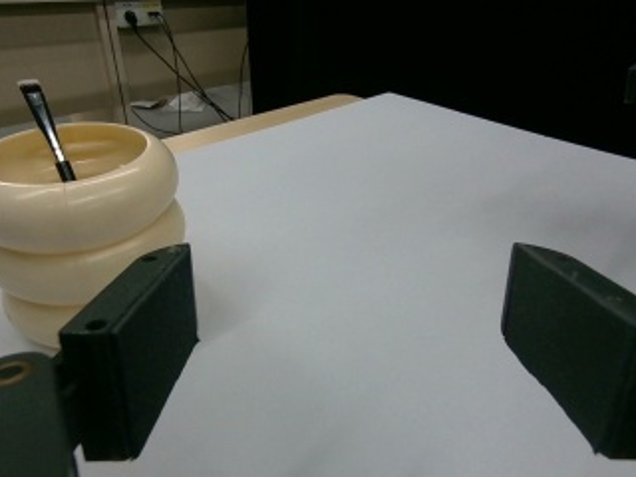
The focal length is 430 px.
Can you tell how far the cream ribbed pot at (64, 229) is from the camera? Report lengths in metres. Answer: 0.191
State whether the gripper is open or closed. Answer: The gripper is open.
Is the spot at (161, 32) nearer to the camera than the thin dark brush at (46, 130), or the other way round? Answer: thin dark brush at (46, 130)
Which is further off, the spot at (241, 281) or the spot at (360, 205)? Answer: spot at (360, 205)
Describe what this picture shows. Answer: Two dark gripper fingers reach over a white-topped table with a cream ribbed pot holding a thin dark brush on the left, and cables hang from a wall outlet in the background.
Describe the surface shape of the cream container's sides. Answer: Its sides are smooth and glossy, with thick rounded rings stacked on top of each other.
